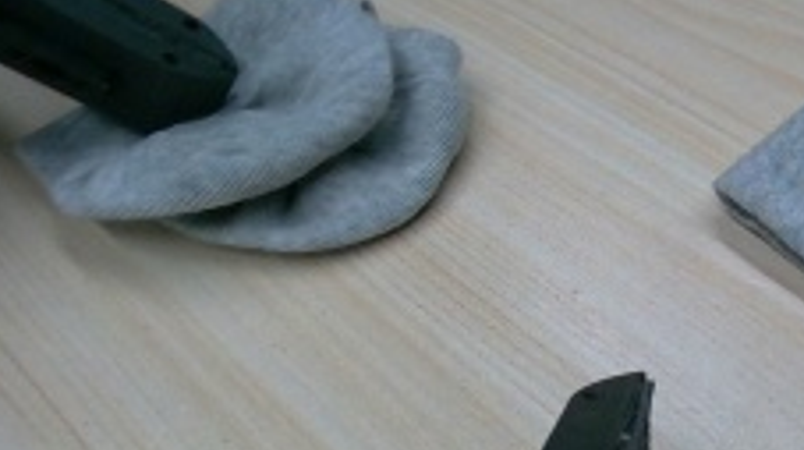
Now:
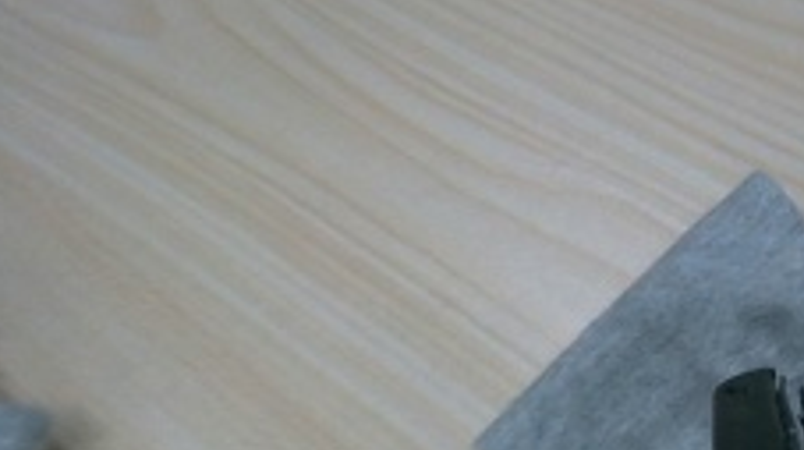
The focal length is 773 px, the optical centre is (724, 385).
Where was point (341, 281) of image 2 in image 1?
[575, 80]
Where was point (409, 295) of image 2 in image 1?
[634, 93]
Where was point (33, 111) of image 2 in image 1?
out of view
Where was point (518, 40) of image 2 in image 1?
out of view
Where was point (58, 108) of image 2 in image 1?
out of view
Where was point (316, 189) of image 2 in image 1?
[546, 17]
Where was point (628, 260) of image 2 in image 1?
out of view
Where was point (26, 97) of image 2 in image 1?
out of view
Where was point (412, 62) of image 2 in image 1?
out of view
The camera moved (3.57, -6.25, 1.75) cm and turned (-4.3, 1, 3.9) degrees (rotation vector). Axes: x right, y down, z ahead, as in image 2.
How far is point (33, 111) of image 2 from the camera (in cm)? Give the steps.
Match in image 1: out of view, so can't triangulate
Estimated depth ≈ 20.0 cm
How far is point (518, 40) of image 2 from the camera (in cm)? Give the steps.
Match in image 1: out of view, so can't triangulate
Estimated depth ≈ 21.4 cm
